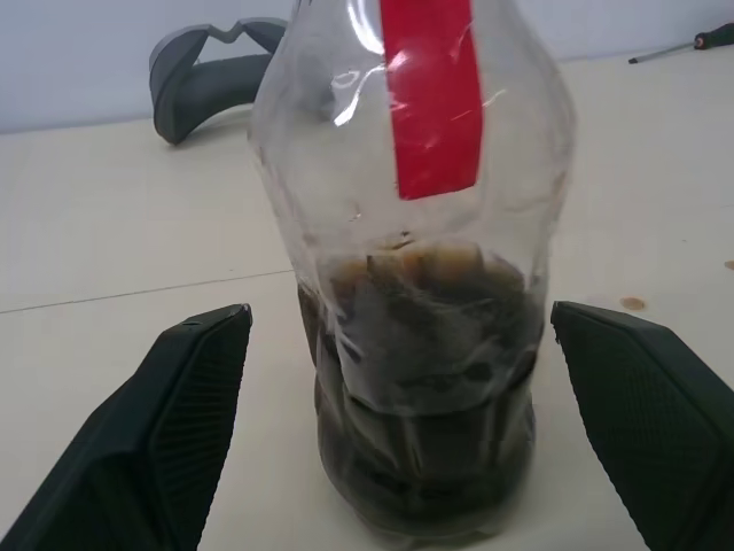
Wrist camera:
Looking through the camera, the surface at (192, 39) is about 0.421 m away.
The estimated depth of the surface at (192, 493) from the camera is 0.067 m.
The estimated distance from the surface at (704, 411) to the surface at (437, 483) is 0.064 m.
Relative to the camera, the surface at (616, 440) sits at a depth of 0.077 m.
